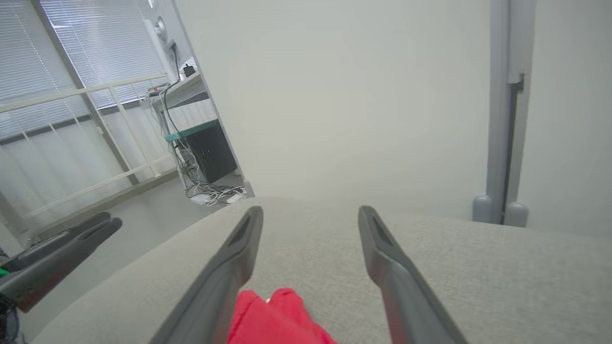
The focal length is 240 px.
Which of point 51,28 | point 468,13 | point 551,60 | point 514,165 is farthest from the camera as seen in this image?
point 51,28

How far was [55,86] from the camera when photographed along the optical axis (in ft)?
7.593

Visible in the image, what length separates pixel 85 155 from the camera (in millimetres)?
2543

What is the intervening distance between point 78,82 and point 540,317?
3.658 metres

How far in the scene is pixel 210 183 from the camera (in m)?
2.294

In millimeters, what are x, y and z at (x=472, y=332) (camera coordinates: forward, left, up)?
(175, -130, -110)

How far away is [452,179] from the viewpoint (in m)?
0.579

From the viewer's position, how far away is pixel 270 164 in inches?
39.91

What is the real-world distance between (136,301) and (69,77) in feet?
10.886

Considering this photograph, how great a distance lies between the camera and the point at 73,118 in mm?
2438

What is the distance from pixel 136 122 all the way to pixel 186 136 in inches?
50.52

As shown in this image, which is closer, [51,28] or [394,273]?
[394,273]

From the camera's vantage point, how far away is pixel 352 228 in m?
0.358

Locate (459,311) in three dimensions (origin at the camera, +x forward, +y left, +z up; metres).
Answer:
(0.195, -0.131, -0.102)

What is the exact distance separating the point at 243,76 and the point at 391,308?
37.40 inches

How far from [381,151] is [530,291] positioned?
51.0 cm

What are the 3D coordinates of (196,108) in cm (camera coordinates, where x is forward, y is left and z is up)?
(229.8, 104.4, 80.0)

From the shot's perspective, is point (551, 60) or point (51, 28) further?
point (51, 28)

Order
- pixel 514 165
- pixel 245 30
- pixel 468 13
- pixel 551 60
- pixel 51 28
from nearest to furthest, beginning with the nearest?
pixel 551 60, pixel 468 13, pixel 514 165, pixel 245 30, pixel 51 28

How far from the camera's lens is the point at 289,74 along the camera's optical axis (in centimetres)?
73.6

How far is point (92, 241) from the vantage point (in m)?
0.214

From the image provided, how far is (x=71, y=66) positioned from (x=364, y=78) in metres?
3.292

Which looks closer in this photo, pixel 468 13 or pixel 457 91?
pixel 468 13
